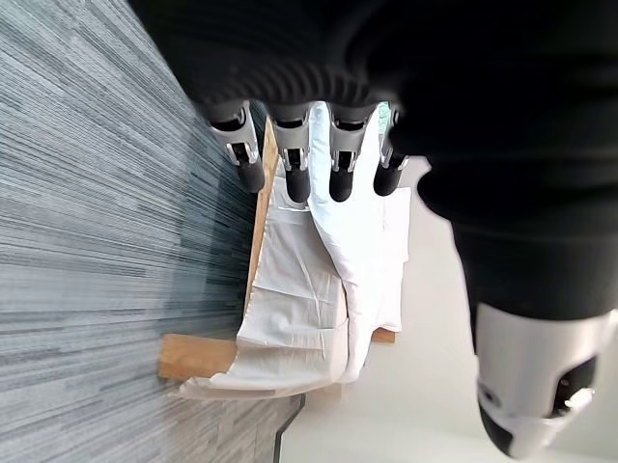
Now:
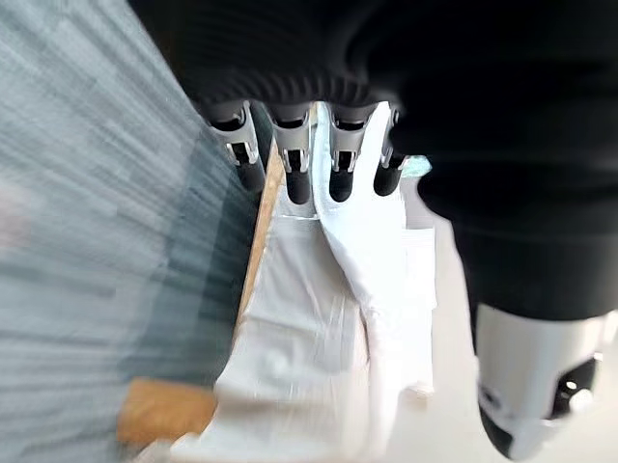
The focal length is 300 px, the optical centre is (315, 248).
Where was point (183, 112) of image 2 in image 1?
[180, 101]
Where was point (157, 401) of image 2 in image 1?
[188, 350]
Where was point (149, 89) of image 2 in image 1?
[150, 85]
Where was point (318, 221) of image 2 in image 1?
[309, 212]
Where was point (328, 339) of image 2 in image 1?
[318, 303]
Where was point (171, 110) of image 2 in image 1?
[170, 101]
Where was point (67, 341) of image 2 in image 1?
[117, 313]
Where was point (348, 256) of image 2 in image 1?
[333, 243]
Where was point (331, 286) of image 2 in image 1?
[320, 264]
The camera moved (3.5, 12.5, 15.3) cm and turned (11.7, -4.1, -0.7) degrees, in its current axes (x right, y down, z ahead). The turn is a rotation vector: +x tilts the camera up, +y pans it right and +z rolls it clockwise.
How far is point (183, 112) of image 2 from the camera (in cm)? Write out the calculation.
In image 1: (180, 101)
Lens distortion: small
Without the rotation = (180, 101) rotated by (-11.7, 4.1, 0.7) degrees = (215, 172)
Disparity in y = 172 − 112 = 60 px
Pixels from centre = 172 − 248 = -76 px
Depth = (focal length × move down − pixels from centre × move ahead) ÷ disparity = (300 × 12.5 − (-76) × 15.3) ÷ 60 = (3750 − (-1162.8)) ÷ 60 = 4912.8 ÷ 60 = 81.9 cm
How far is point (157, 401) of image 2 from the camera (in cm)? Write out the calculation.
In image 1: (188, 350)
Lens distortion: small
Without the rotation = (188, 350) rotated by (-11.7, 4.1, 0.7) degrees = (200, 419)
Disparity in x = 200 − 157 = 43 px
Pixels from centre = 200 − 315 = -115 px
Depth = (focal length × move right − pixels from centre × move ahead) ÷ disparity = (300 × 3.5 − (-115) × 15.3) ÷ 43 = (1050 − (-1759.5)) ÷ 43 = 2809.5 ÷ 43 = 65.3 cm
